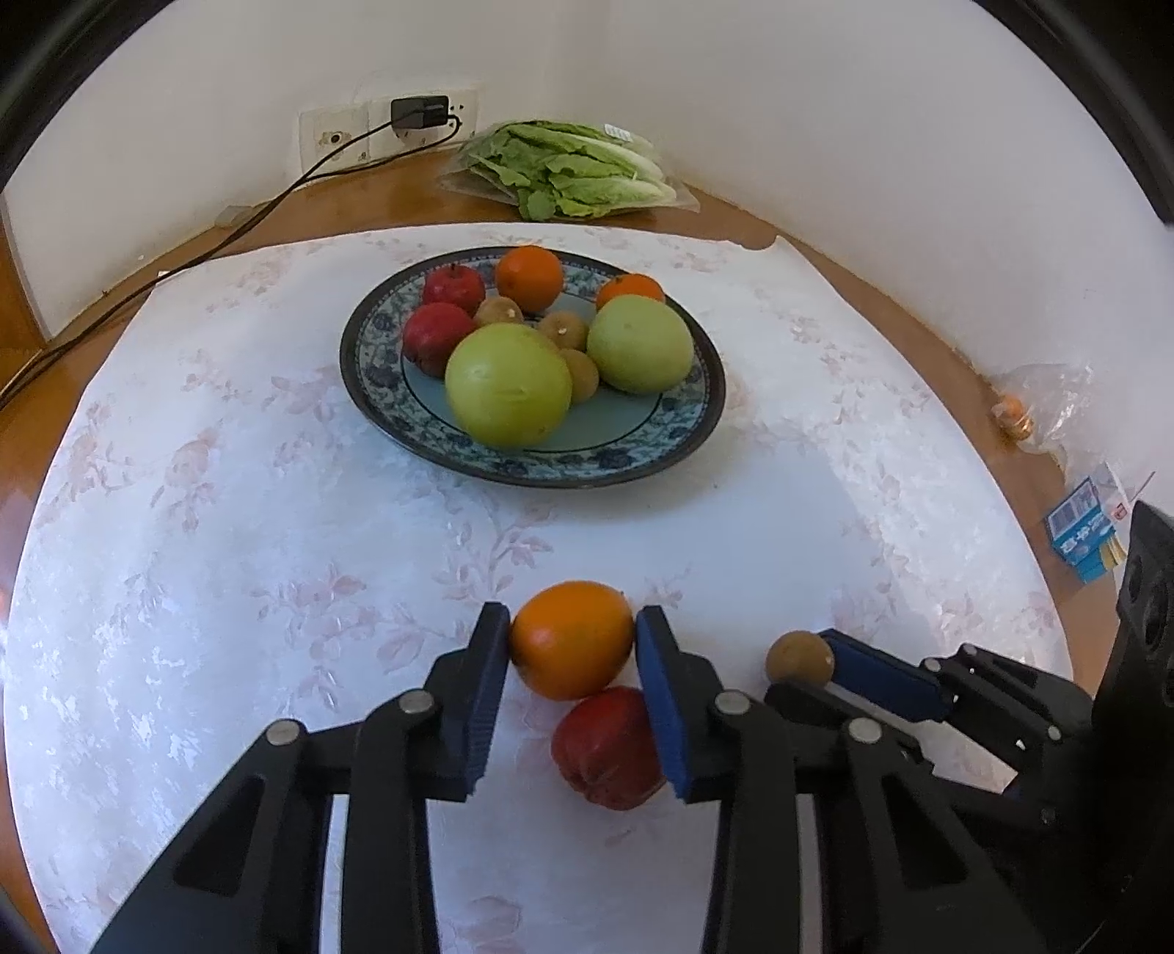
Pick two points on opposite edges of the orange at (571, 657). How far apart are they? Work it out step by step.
Real size ≈ 3.2 cm
Edge pixels: (571, 580), (571, 701)
Size in pixels = 701 - 580 = 121 px
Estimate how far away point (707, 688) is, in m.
0.084
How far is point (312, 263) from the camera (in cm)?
24.2
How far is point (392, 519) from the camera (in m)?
0.148
